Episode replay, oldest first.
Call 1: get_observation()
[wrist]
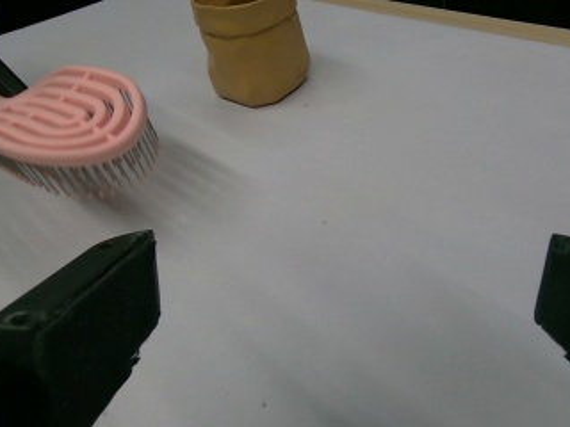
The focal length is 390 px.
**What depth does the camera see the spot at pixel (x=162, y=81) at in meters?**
Approximately 0.369 metres.

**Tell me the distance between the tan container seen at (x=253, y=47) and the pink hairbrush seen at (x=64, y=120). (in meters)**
My estimate is 0.135 metres.

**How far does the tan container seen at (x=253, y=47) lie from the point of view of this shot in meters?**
The tan container seen at (x=253, y=47) sits about 0.276 metres away.

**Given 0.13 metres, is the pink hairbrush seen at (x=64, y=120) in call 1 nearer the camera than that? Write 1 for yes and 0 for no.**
0

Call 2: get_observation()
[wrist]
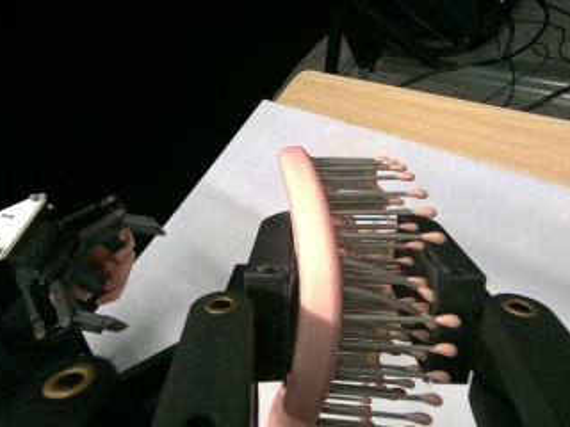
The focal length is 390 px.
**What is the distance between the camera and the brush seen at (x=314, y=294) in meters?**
Looks like 0.074 metres.

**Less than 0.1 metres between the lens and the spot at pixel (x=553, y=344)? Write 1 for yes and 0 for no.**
1

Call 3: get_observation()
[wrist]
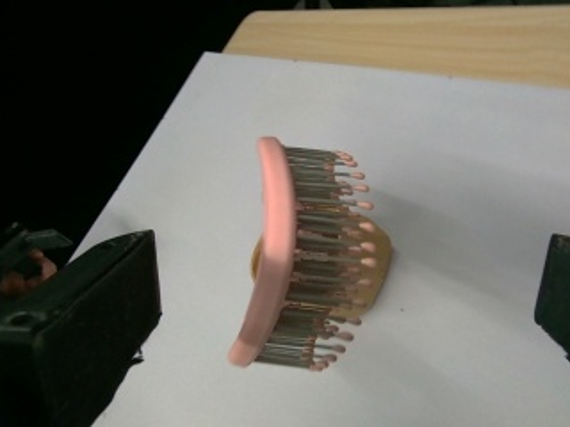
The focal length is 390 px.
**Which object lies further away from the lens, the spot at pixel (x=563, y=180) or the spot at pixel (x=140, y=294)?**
The spot at pixel (x=563, y=180) is deeper.

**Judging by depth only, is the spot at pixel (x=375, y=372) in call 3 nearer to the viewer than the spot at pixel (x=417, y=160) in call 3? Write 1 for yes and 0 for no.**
1

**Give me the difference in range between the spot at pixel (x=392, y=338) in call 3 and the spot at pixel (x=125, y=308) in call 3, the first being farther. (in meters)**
By about 0.190 metres.

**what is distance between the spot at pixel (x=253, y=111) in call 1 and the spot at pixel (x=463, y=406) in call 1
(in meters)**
~0.246 metres

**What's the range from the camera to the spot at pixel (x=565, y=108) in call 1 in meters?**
Somewhere near 0.259 metres.

